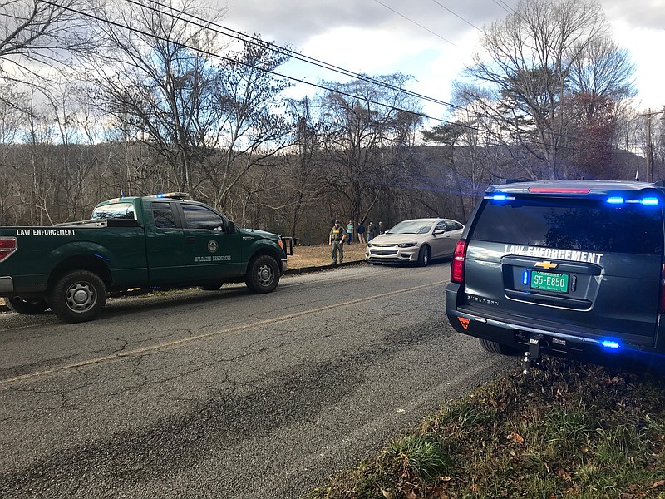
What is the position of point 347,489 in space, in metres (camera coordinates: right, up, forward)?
(0.08, -1.36, 2.55)

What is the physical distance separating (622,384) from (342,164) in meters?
32.1

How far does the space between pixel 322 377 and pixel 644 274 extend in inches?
112

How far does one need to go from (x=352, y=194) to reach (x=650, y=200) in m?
32.6

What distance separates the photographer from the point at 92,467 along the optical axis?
2855 millimetres

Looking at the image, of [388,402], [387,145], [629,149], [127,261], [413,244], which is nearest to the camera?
[388,402]

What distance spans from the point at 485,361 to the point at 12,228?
6.35 m

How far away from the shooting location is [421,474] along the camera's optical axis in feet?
8.65

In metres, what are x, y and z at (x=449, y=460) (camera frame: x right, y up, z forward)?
(0.73, -1.32, 2.82)

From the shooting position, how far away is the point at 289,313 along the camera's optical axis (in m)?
7.37

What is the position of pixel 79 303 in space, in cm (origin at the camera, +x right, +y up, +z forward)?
(-386, -83, 684)

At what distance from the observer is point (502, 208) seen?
407cm

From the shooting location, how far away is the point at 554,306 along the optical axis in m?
3.59

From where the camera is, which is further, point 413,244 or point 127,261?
point 413,244

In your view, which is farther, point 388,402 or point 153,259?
point 153,259

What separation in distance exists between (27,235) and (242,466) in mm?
5239

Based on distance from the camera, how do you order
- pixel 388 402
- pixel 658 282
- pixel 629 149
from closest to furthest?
pixel 658 282 < pixel 388 402 < pixel 629 149

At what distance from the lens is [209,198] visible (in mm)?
21516

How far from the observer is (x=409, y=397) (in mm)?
3961

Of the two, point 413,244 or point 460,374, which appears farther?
point 413,244

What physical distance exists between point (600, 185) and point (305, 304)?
5.39 metres

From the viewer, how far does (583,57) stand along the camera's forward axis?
37.3 metres

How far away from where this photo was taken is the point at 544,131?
36.1m
